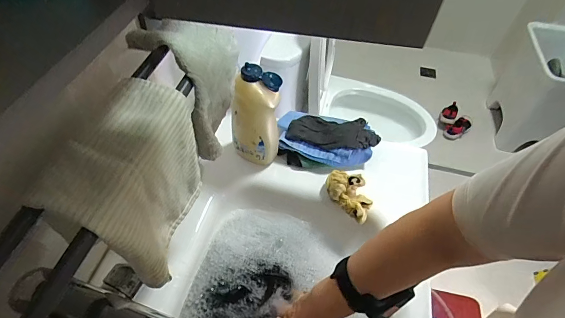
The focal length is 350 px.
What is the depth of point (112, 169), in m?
0.318
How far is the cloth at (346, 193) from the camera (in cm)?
59.4
